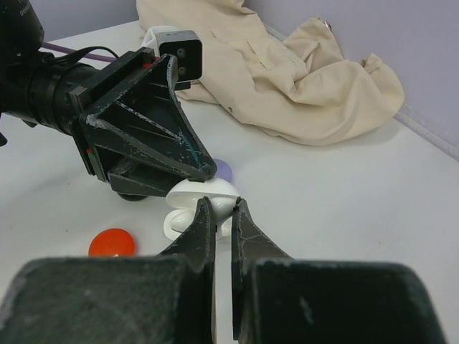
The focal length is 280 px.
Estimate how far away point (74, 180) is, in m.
0.367
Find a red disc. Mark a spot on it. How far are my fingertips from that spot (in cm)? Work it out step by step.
Where the fingertips would meet: at (225, 204), depth ≈ 14.9 cm
Red disc: at (112, 243), depth ≈ 30.6 cm
Ahead = object depth - fingertip depth = 30.6 - 14.9 = 15.7 cm
Right of the fingertips ≈ -12.7 cm
Down from the fingertips ≈ 6.0 cm
Straight-line distance = √(ahead² + right² + down²) = √(15.7² + (-12.7)² + 6.0²) = 21.1 cm
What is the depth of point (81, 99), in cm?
16.4
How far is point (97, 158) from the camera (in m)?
0.185
